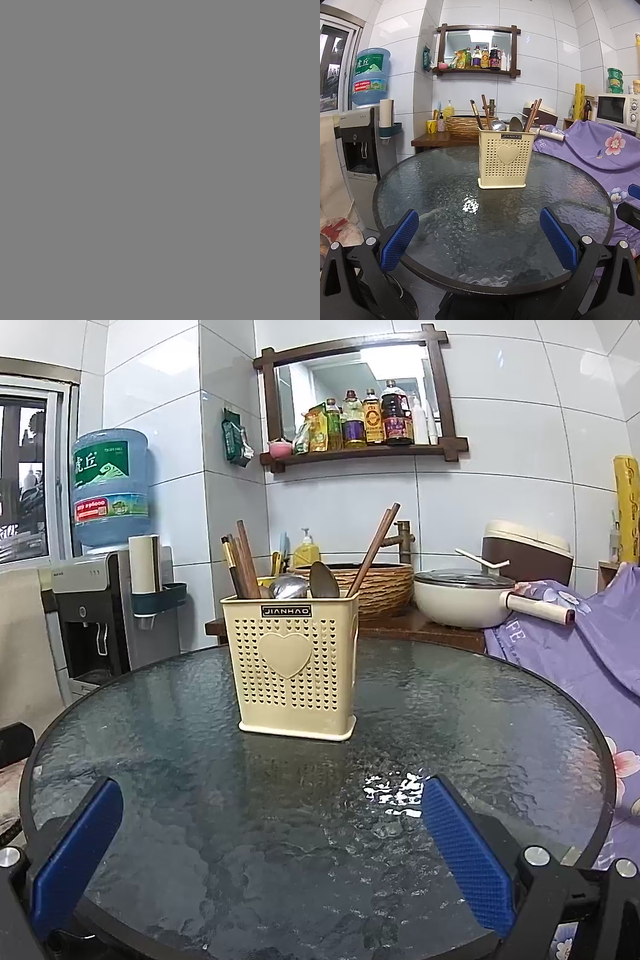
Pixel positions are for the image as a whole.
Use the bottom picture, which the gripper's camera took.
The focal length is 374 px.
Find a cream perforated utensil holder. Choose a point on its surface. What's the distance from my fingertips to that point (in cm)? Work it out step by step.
Where the fingertips would meet: at (273, 772), depth ≈ 12.9 cm
Cream perforated utensil holder: at (293, 670), depth ≈ 39.3 cm
Ahead = object depth − fingertip depth = 39.3 − 12.9 = 26.4 cm
Right of the fingertips ≈ 2.3 cm
Down from the fingertips ≈ -3.6 cm
Total distance = √(ahead² + right² + down²) = √(26.4² + 2.3² + (-3.6)²) = 26.7 cm
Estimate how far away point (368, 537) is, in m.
1.27
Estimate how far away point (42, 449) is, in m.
1.02
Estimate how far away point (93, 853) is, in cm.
8.5
